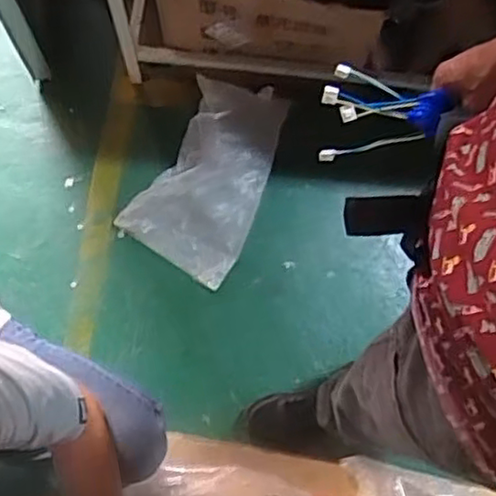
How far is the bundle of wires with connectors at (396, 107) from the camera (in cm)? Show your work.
Edge pixels: (320, 101), (457, 101)
Real size ≈ 14.9 cm
Size in pixels = 457 - 320 = 137 px
Focal length ≈ 650 px
Depth = focal length × real size / size in pixels = 650 × 14.9 / 137 = 70.7 cm
